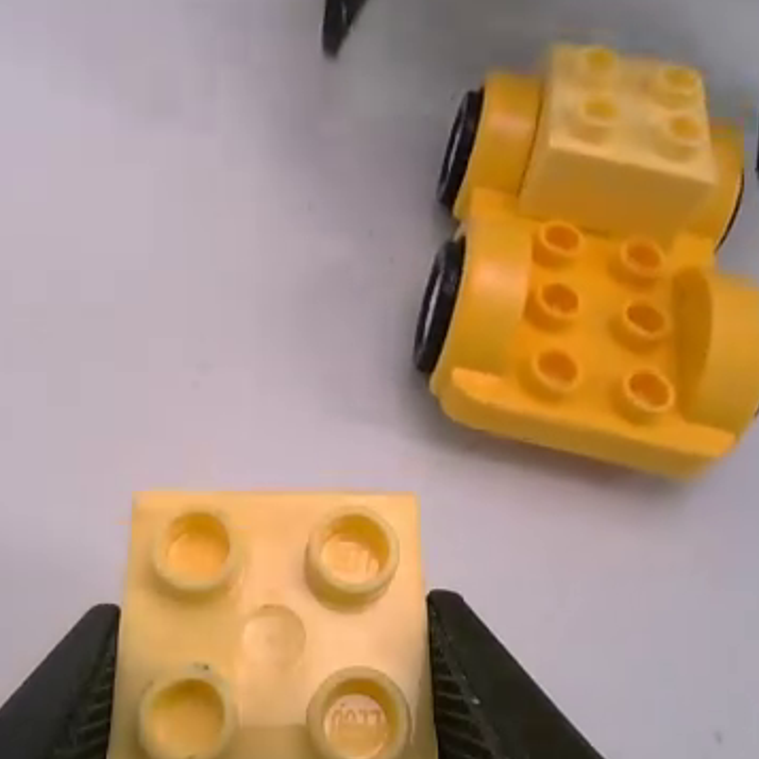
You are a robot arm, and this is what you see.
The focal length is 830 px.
end effector tip to the light yellow block at (x=273, y=687) distance ... 1.4cm
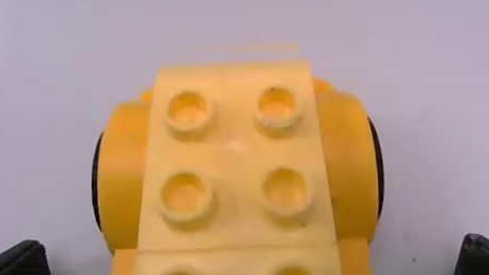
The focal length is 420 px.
end effector tip to the light yellow block at (x=228, y=124) distance ... 3.6cm
